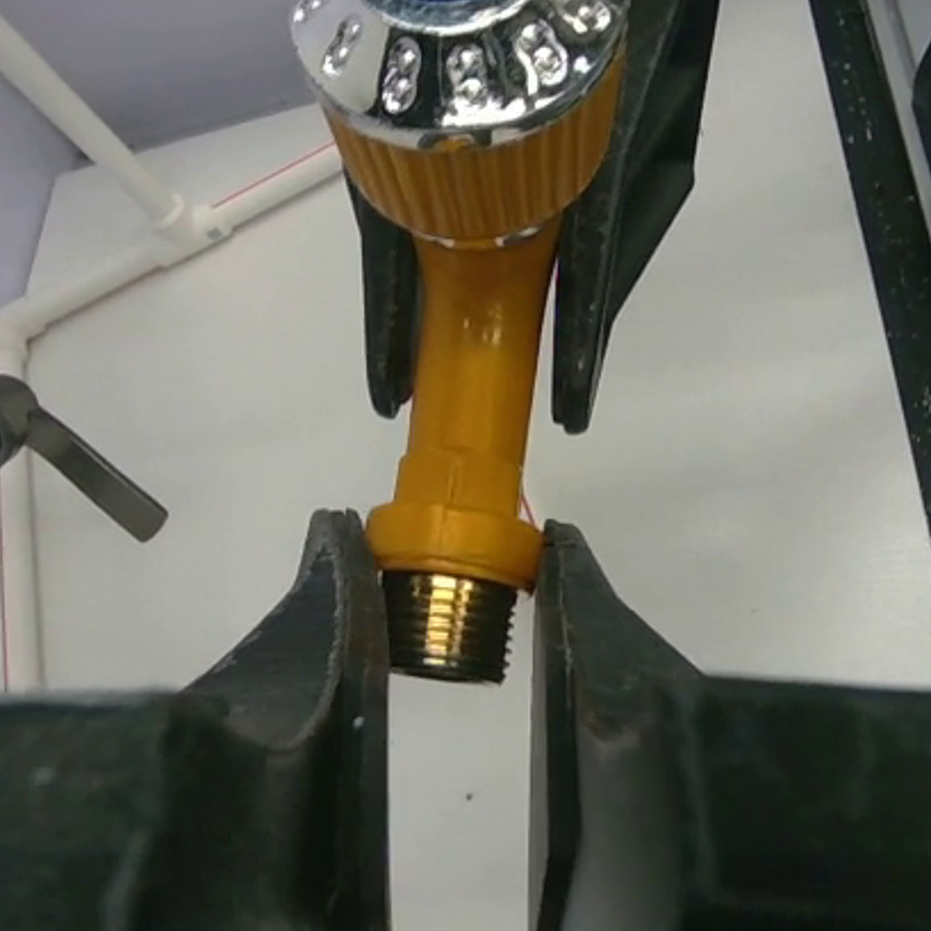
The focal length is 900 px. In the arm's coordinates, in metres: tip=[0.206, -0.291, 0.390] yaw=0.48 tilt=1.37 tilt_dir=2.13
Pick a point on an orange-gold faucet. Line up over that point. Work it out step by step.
Orange-gold faucet: pixel (460, 23)
Where the gripper would land: (464, 542)
Error right in the image ≈ 0.026 m
Error up in the image ≈ 0.033 m
Image right, in the arm's axes = (cos(yaw), sin(yaw)) = (cos(0.48), sin(0.48)) = (0.887, 0.462)
Image up, in the arm's axes = (-sin(yaw), cos(yaw)) = (-0.462, 0.887)
Move = error right × image right + error up × image up = 0.026 × (0.887, 0.462) + 0.033 × (-0.462, 0.887) = (0.008, 0.041) m
Goal = tip + move = (0.206, -0.291) + (0.008, 0.041) = (0.214, -0.250) m
Distance to move = √(0.008² + 0.041²) = 0.042 m
Lined up already (within 0.02 m)? 0.042 ≥ 0.02, so no
